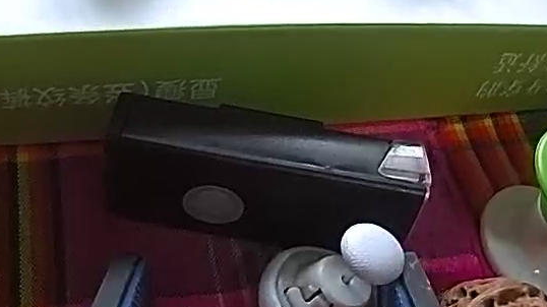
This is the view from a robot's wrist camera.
Query: Width of the black flashlight near (258,178) please. Measure in centimetres.
Result: Around 2.8 centimeters across.
Query: the white ball near (371,252) vs the green box near (264,86), which is further away
Result: The more distant is the green box.
Query: The black flashlight near (258,178) — depth (centimetres)?
Result: That's 12.2 centimeters.
Query: What's the real length of the black flashlight near (258,178), longest dimension (centimetres)?
Result: About 6.5 centimeters, I think.
